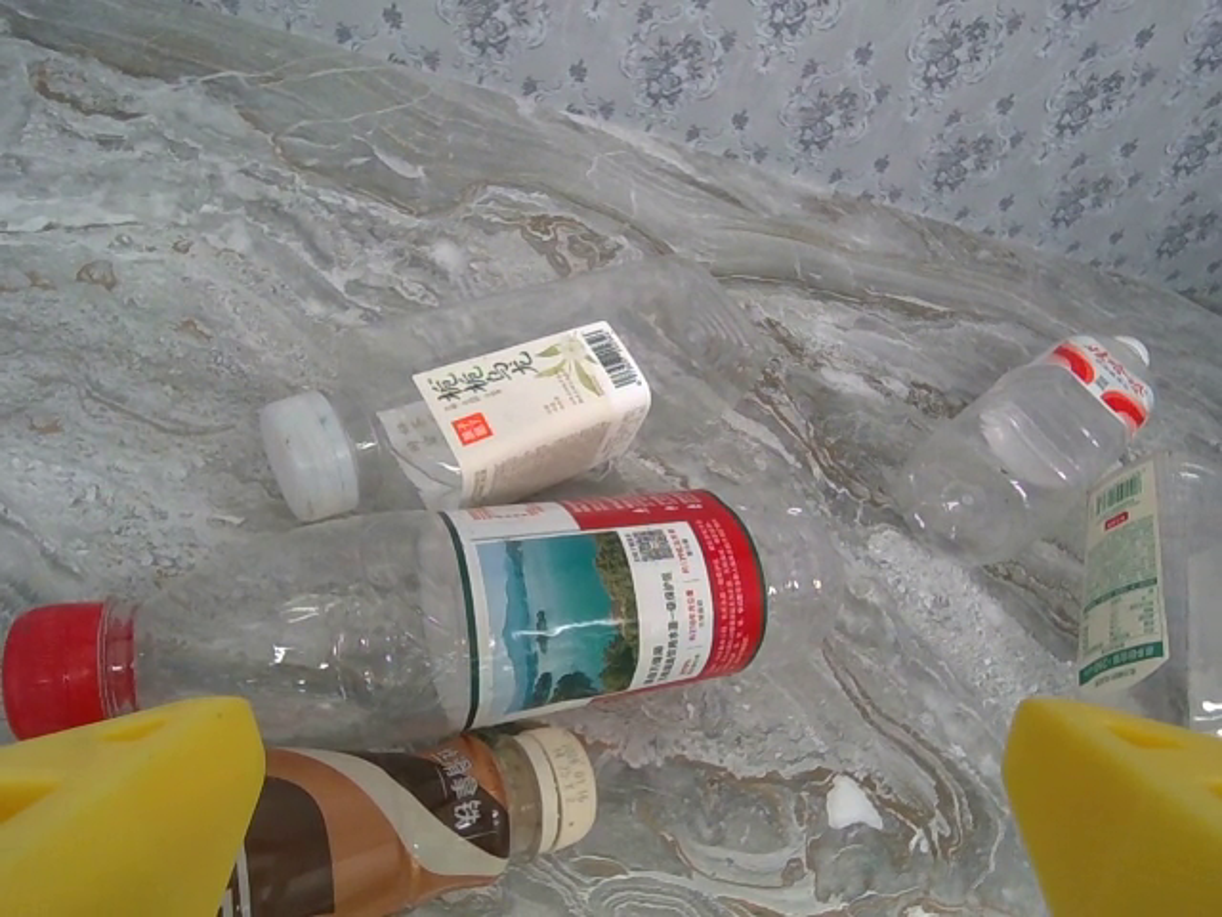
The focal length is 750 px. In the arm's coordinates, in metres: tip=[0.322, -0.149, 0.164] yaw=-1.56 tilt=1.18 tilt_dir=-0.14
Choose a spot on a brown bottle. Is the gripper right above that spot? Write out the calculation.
Brown bottle: at (358, 835)
Going straight down, the gripper lands at: (461, 908)
Gap right in the picture ~ -0.028 m
Gap up in the picture ~ 0.009 m
Picture right, in the arm's axes = (cos(yaw), sin(yaw)) = (cos(-1.56), sin(-1.56)) = (0.011, -1.000)
Picture up, in the arm's axes = (-sin(yaw), cos(yaw)) = (1.000, 0.011)
Move = gap right * picture right + gap up * picture up = -0.028 * (0.011, -1.000) + 0.009 * (1.000, 0.011) = (0.009, 0.028) m
New position = tip + move = (0.322, -0.149) + (0.009, 0.028) = (0.331, -0.121) m
Length of the move = sqrt(0.009**2 + 0.028**2) = 0.029 m
Lined up (within 0.02 m)? 0.029 >= 0.02, so no
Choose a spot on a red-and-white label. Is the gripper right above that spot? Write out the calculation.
Red-and-white label: at (625, 593)
Going straight down, the gripper lands at: (461, 908)
Gap right in the picture ~ 0.029 m
Gap up in the picture ~ 0.074 m
Picture right, in the arm's axes = (cos(yaw), sin(yaw)) = (cos(-1.56), sin(-1.56)) = (0.011, -1.000)
Picture up, in the arm's axes = (-sin(yaw), cos(yaw)) = (1.000, 0.011)
Move = gap right * picture right + gap up * picture up = 0.029 * (0.011, -1.000) + 0.074 * (1.000, 0.011) = (0.074, -0.028) m
New position = tip + move = (0.322, -0.149) + (0.074, -0.028) = (0.396, -0.177) m
Length of the move = sqrt(0.074**2 + (-0.028)**2) = 0.079 m
Lined up (within 0.02 m)? 0.079 >= 0.02, so no
